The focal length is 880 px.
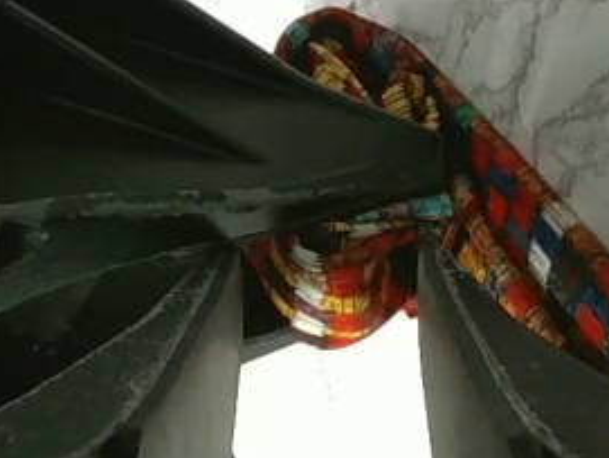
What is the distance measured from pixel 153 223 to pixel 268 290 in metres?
0.042

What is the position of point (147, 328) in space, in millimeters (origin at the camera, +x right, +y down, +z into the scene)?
(-19, 12, 107)

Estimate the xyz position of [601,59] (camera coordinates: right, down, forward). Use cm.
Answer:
(4.4, -2.5, 12.7)

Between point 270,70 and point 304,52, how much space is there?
1.8 cm

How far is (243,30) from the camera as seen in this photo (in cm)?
26.9

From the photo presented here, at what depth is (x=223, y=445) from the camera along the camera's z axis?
0.120 m

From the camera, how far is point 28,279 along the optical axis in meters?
0.126

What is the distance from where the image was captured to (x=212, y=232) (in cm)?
14.0

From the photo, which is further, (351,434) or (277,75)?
(351,434)

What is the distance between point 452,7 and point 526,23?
22mm

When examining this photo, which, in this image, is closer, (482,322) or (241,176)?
(482,322)

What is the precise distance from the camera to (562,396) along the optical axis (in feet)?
0.277

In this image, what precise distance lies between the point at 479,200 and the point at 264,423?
215 millimetres

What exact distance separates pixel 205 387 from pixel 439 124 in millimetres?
81

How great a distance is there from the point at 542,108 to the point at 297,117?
4.3 cm

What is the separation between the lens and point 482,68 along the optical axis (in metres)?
0.156

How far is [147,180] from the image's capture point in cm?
13.9

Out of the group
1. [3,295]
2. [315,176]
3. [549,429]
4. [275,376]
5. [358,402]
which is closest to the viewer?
[549,429]

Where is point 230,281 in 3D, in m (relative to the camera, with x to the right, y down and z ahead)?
(-0.011, 0.007, 0.128)

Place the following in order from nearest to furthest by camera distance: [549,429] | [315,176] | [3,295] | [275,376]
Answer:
[549,429]
[3,295]
[315,176]
[275,376]

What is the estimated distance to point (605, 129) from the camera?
13.0 cm

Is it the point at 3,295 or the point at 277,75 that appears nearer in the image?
the point at 3,295

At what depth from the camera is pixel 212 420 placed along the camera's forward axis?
11.0 centimetres
